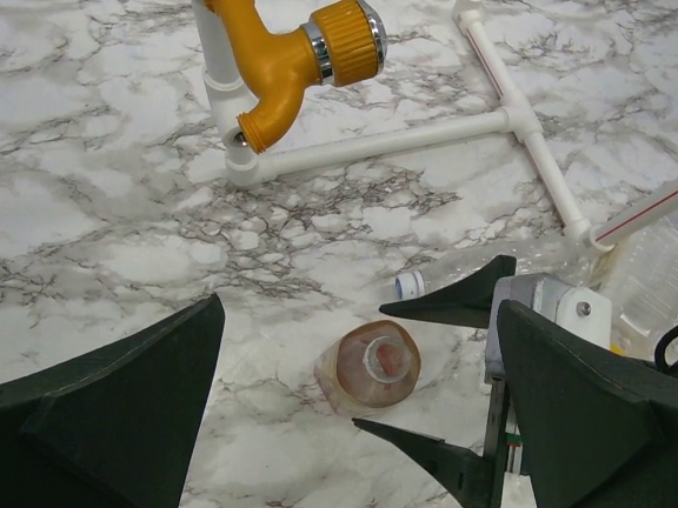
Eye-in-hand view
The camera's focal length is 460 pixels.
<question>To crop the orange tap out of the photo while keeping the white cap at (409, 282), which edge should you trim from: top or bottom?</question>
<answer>Top</answer>
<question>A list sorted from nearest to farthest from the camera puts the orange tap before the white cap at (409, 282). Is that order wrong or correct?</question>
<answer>Correct</answer>
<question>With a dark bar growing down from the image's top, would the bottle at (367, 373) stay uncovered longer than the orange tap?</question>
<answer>Yes</answer>
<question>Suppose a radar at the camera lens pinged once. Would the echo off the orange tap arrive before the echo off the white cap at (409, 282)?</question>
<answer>Yes</answer>
